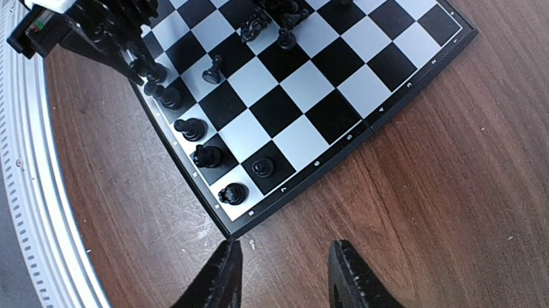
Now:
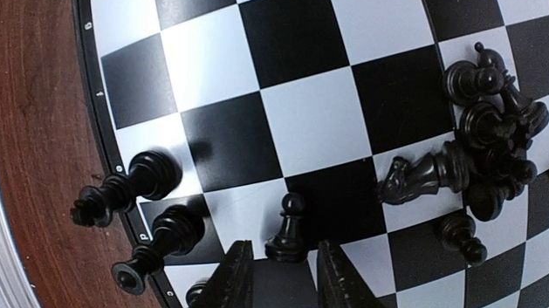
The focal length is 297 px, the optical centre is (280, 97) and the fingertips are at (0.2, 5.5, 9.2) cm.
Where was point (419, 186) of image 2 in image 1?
[254, 28]
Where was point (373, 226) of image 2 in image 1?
[248, 54]
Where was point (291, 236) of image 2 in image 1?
[214, 70]
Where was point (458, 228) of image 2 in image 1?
[282, 36]
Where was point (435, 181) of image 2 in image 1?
[259, 24]
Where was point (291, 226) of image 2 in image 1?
[213, 66]
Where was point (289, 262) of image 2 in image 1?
[211, 79]
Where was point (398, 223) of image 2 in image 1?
[259, 49]
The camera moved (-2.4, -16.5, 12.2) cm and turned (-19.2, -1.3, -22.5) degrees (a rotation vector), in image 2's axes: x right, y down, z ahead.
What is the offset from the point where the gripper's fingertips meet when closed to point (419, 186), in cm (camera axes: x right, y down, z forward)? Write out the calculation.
Match in image 1: (254, 28)
Lens distortion: significant, but it mostly cancels in the depth
With the camera's turn undone = (254, 28) rotated by (19.2, 1.3, 22.5) degrees = (311, -92)
Shift in y = -92 - 186 = -278 px
Pixels from centre = -92 - 97 = -189 px
Depth = (focal length · move down - pixels from centre · move ahead) / shift = (297 · (-16.5) - (-189) · 12.2) / (-278) = (-4900.5 - (-2305.8)) / (-278) = -2594.7 / (-278) = 9.3 cm
Right of the camera ≈ 4.9 cm
Down from the camera ≈ 3.1 cm
From the fingertips = (right, down, depth) - fingertips = (4.9, 3.1, 9.3) - (0.2, 5.5, 9.2) = (4.7, -2.4, 0.1) cm
Is that point where the fingertips would close? no
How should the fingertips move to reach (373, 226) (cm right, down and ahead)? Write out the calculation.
Match in image 1: (248, 54)
Lens distortion: significant, but it mostly cancels in the depth
With the camera's turn undone = (248, 54) rotated by (19.2, 1.3, 22.5) degrees = (293, -64)
Shift in y = -64 - 226 = -290 px
Pixels from centre = -64 - 97 = -161 px
Depth = (focal length · move down - pixels from centre · move ahead) / shift = (297 · (-16.5) - (-161) · 12.2) / (-290) = (-4900.5 - (-1964.2)) / (-290) = -2936.3 / (-290) = 10.1 cm
Right of the camera ≈ 3.5 cm
Down from the camera ≈ 4.9 cm
From the fingertips = (right, down, depth) - fingertips = (3.5, 4.9, 10.1) - (0.2, 5.5, 9.2) = (3.3, -0.6, 0.9) cm
Is that point where the fingertips would close? maybe
